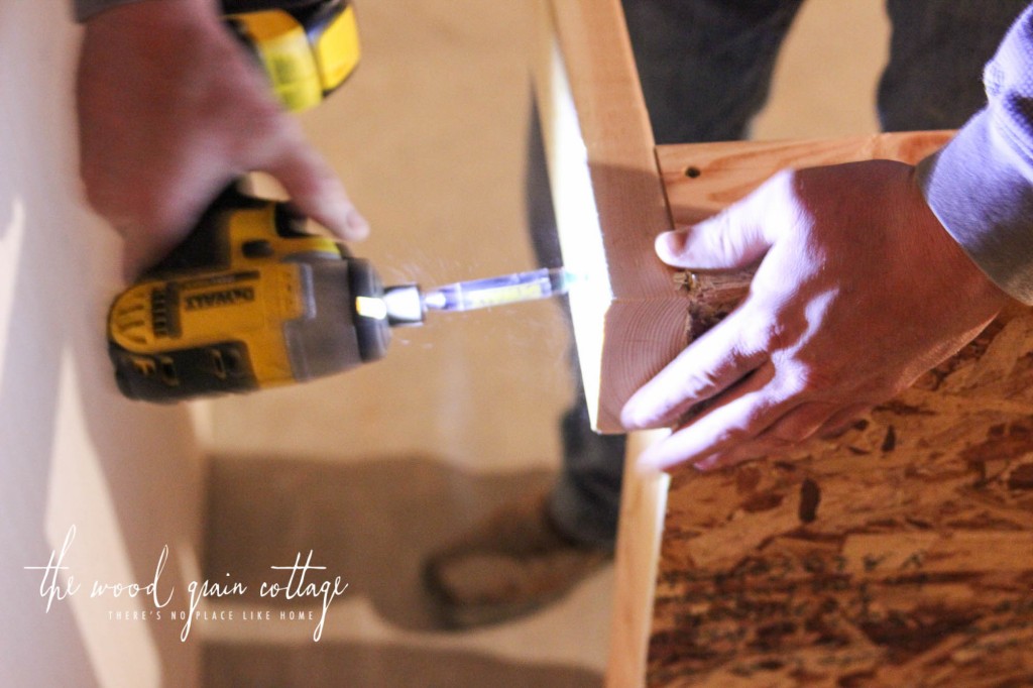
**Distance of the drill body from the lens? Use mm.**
509 millimetres

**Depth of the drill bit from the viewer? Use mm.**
545 millimetres

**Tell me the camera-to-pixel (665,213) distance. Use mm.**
453 millimetres

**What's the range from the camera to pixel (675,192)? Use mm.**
460 millimetres

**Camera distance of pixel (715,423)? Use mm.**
468 millimetres

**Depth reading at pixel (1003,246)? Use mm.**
414 millimetres

